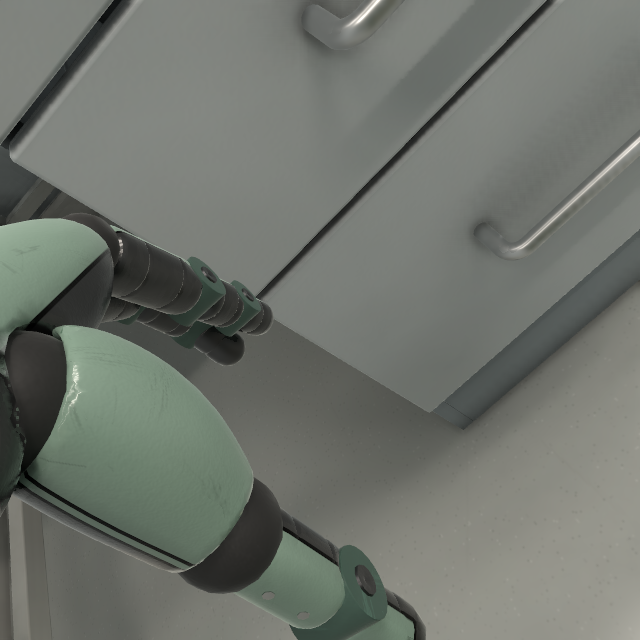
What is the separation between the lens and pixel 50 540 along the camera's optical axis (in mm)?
994

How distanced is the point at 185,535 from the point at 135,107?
8.94 inches

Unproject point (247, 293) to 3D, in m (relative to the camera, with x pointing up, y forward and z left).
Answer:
(0.008, 0.172, 0.021)

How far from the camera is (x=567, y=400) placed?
569 millimetres

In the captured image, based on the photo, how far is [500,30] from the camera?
12.22 inches

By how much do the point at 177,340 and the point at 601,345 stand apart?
0.506 meters

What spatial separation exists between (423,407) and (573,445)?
0.154 m

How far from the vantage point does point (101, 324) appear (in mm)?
1186

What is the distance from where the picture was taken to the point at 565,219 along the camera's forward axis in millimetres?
366

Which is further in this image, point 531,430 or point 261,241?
point 531,430

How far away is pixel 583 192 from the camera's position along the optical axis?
14.24 inches

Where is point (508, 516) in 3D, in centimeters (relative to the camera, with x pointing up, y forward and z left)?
(-18.9, 55.9, -18.1)

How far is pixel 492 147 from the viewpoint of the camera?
36.0cm

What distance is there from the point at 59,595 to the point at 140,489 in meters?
1.019

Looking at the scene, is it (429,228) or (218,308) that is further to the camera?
(429,228)

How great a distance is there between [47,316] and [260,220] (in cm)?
25.0

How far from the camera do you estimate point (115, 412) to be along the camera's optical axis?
7.4 cm

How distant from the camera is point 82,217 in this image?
4.52 inches

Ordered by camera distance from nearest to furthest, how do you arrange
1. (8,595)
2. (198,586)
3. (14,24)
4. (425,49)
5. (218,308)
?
(198,586)
(218,308)
(14,24)
(425,49)
(8,595)

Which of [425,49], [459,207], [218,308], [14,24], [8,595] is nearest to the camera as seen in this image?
[218,308]

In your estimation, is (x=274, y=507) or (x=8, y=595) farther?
(x=8, y=595)

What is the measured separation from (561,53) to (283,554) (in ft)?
1.123

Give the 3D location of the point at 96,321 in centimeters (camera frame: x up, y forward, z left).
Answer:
(0.0, 9.7, 3.7)
